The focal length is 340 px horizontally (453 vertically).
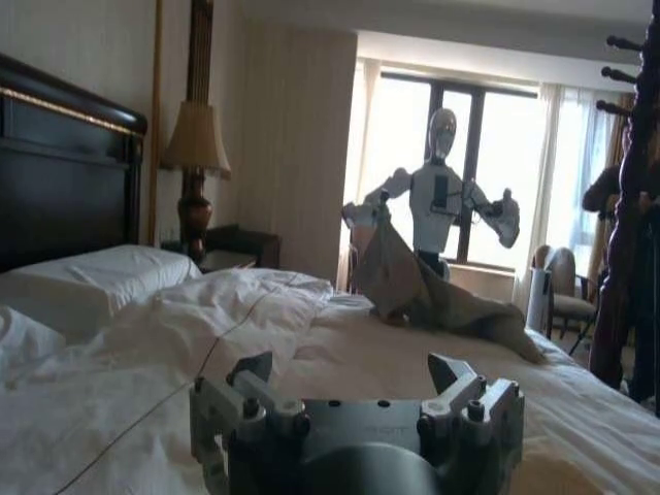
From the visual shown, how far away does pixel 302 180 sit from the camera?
3.600 meters

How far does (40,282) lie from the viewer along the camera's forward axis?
3.421ft

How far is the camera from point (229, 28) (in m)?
3.033

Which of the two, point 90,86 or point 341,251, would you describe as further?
point 341,251

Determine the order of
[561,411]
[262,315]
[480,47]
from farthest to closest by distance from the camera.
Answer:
[480,47]
[262,315]
[561,411]

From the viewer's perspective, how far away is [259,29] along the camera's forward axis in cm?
352.4

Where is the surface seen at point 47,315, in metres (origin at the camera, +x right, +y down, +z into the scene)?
(-0.862, 0.145, 0.995)

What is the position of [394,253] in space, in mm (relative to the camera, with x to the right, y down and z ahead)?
(259, 8, 1473)

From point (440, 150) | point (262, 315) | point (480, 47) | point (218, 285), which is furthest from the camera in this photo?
point (480, 47)

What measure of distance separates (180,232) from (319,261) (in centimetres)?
162.9

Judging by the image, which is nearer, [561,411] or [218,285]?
[561,411]

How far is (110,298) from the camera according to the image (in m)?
1.045

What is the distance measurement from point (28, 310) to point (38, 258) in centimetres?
39.5

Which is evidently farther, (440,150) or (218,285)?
(440,150)

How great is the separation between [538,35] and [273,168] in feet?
9.349

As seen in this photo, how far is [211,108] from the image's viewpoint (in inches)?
82.93

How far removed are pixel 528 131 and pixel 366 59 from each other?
2.373m

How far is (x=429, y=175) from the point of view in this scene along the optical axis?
6.396 ft

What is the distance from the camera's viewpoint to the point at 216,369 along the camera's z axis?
73.7 centimetres

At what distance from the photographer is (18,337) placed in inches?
32.20

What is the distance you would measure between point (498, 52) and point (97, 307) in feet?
12.492

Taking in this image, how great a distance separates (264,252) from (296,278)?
4.278ft

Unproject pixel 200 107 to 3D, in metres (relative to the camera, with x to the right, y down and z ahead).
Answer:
(-0.838, -0.666, 2.074)
